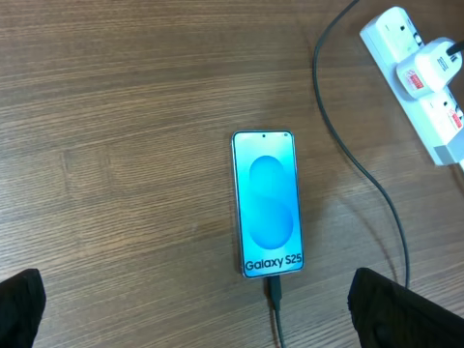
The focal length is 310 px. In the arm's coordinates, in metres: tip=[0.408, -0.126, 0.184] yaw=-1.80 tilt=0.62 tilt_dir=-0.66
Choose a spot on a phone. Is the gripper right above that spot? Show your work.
Phone: pixel (263, 149)
Going straight down, the gripper lands at: (133, 233)
Gap right in the image ≈ 0.128 m
Gap up in the image ≈ 0.083 m
Image right, in the arm's axes = (cos(yaw), sin(yaw)) = (cos(-1.80), sin(-1.80)) = (-0.227, -0.974)
Image up, in the arm's axes = (-sin(yaw), cos(yaw)) = (0.974, -0.227)
Move = gap right · image right + gap up · image up = 0.128 · (-0.227, -0.974) + 0.083 · (0.974, -0.227) = (0.052, -0.144) m
New position = tip + move = (0.408, -0.126) + (0.052, -0.144) = (0.460, -0.270) m
Length of the move = √(0.052² + (-0.144)²) = 0.153 m
Lined up (within 0.02 m)? 0.153 ≥ 0.02, so no
